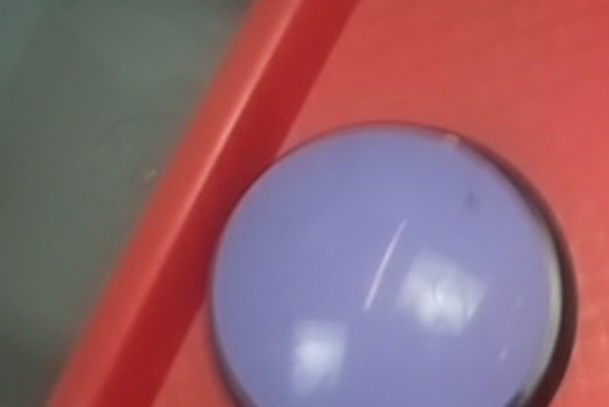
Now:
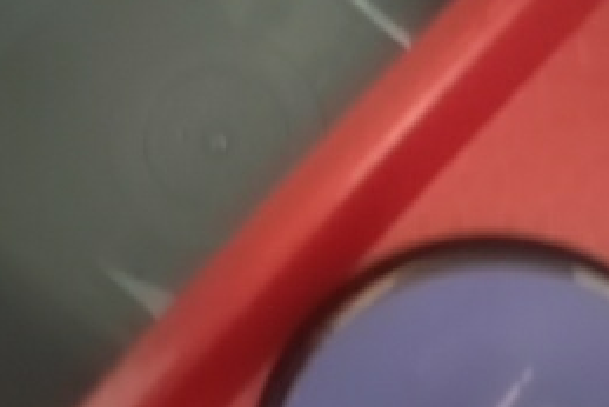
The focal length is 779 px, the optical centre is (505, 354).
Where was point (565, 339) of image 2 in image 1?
[393, 179]
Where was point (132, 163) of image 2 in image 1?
[84, 209]
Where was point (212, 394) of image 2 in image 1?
[172, 321]
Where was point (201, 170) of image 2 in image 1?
[138, 198]
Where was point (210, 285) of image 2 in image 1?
[145, 235]
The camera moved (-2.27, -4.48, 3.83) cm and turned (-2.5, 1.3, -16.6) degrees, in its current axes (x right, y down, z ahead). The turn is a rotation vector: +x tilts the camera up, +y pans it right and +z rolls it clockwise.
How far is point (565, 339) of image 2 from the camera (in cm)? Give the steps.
Match in image 1: (393, 179)
Lens distortion: small
With the camera's turn undone = (393, 179) rotated by (2.5, -1.3, 16.6) degrees = (434, 115)
Disparity in y = 115 - 339 = -224 px
Pixels from centre = 115 - 354 = -239 px
Depth = (focal length * move down - pixels from centre * move ahead) / disparity = (779 * (-4.48) - (-239) * 3.83) / (-224) = (-3489.92 - (-915.37)) / (-224) = -2574.55 / (-224) = 11.5 cm
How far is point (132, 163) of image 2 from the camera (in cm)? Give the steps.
Match in image 1: (84, 209)
Lens distortion: too large to triangulate
Depth by eye ≈ 20.0 cm
